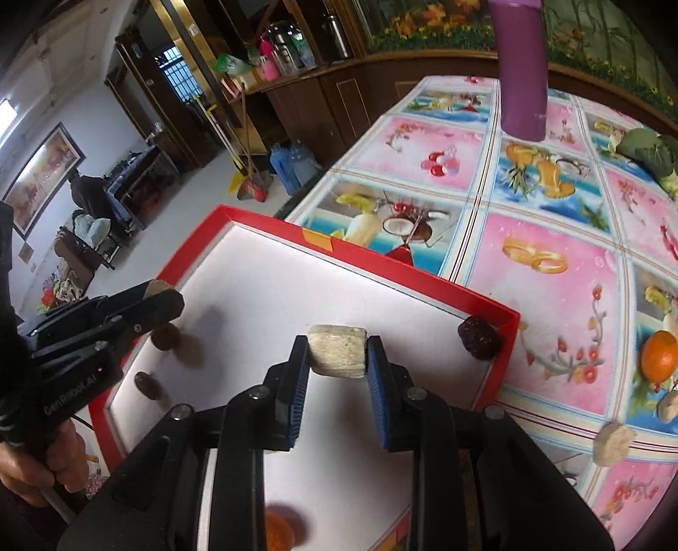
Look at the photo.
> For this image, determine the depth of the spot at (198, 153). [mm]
approximately 2932 mm
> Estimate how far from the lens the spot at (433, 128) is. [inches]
approximately 10.7 in
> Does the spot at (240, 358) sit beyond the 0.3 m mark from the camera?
nope
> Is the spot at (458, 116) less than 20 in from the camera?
yep
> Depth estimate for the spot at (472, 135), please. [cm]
approximately 24.9 cm
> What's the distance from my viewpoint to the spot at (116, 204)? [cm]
approximately 220.8 cm
